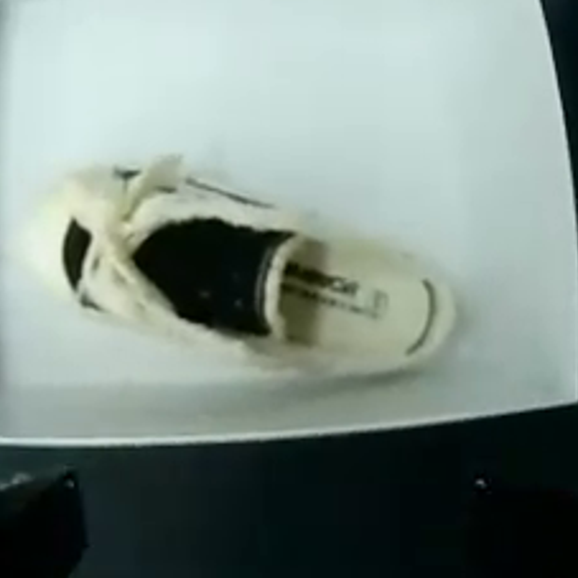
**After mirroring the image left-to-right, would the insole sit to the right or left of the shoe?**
Left

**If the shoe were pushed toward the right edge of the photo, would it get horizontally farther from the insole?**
No

